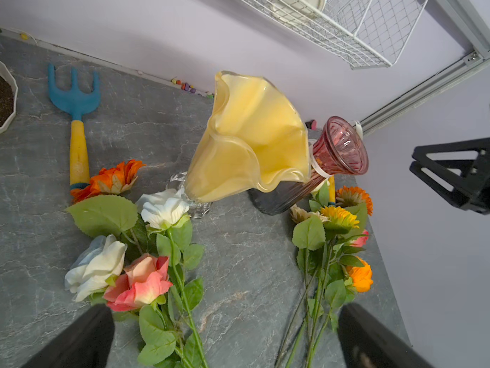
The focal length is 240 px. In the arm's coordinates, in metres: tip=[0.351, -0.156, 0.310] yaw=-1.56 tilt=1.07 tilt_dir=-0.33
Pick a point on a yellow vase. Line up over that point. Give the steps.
Yellow vase: at (234, 158)
Spot straight below the gripper: (107, 320)
Error right in the picture ≈ 0.063 m
Error up in the picture ≈ 0.137 m
Picture right, in the arm's axes = (cos(yaw), sin(yaw)) = (cos(-1.56), sin(-1.56)) = (0.011, -1.000)
Picture up, in the arm's axes = (-sin(yaw), cos(yaw)) = (1.000, 0.011)
Move = error right × picture right + error up × picture up = 0.063 × (0.011, -1.000) + 0.137 × (1.000, 0.011) = (0.138, -0.061) m
Target = tip + move = (0.351, -0.156) + (0.138, -0.061) = (0.489, -0.217) m
Length of the move = √(0.138² + (-0.061)²) = 0.151 m
Lined up before moving (within 0.02 m)? 0.151 ≥ 0.02, so no
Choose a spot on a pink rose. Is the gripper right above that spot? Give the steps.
Pink rose: at (142, 283)
Spot straight below the gripper: (107, 320)
Error right in the picture ≈ 0.023 m
Error up in the picture ≈ 0.037 m
Picture right, in the arm's axes = (cos(yaw), sin(yaw)) = (cos(-1.56), sin(-1.56)) = (0.011, -1.000)
Picture up, in the arm's axes = (-sin(yaw), cos(yaw)) = (1.000, 0.011)
Move = error right × picture right + error up × picture up = 0.023 × (0.011, -1.000) + 0.037 × (1.000, 0.011) = (0.037, -0.023) m
Target = tip + move = (0.351, -0.156) + (0.037, -0.023) = (0.388, -0.179) m
Length of the move = √(0.037² + (-0.023)²) = 0.044 m
Lined up (within 0.02 m)? 0.044 ≥ 0.02, so no
